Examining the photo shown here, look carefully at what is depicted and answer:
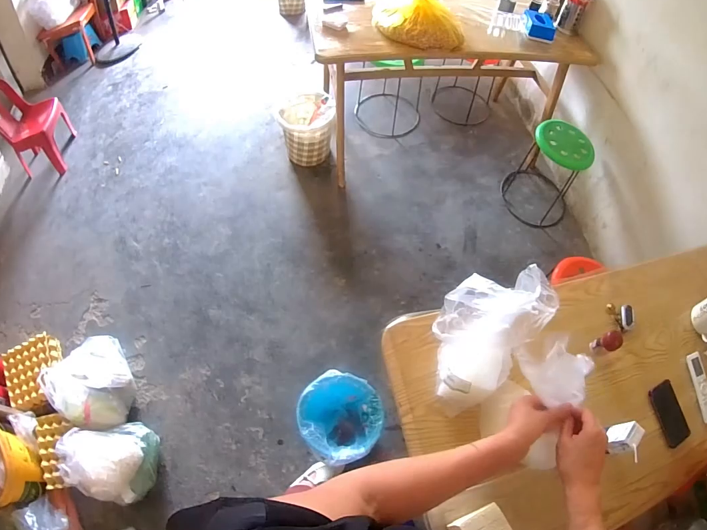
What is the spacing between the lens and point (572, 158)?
1.47 meters

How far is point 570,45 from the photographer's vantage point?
4.522 ft

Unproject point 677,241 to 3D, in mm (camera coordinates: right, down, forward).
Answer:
(1204, -85, 1182)

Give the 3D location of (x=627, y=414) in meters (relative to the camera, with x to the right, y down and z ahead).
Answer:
(0.588, 0.337, 0.707)

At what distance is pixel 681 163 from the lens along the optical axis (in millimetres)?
1080

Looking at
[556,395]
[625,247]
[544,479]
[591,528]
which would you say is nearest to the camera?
[591,528]

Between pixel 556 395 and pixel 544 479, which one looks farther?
pixel 544 479

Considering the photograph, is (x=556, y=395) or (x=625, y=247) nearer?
(x=556, y=395)

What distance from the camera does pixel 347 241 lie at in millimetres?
1715

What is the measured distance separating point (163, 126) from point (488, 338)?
2.02 metres

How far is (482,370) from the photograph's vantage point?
2.141 feet

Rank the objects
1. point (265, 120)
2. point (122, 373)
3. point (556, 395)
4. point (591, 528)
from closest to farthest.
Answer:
point (591, 528) < point (556, 395) < point (122, 373) < point (265, 120)

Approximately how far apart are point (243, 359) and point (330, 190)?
2.740 ft

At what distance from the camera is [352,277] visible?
5.408 feet

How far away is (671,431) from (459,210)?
132.8 cm

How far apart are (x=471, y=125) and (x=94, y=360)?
6.867ft

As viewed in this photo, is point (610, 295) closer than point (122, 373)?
Yes

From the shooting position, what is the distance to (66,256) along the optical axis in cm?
160.6

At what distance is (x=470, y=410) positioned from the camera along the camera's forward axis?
72.3cm

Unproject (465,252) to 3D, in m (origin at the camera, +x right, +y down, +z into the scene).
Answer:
(0.475, -0.052, 1.706)

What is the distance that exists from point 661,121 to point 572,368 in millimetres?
1204

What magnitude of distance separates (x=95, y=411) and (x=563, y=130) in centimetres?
211.5

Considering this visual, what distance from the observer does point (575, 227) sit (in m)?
1.73
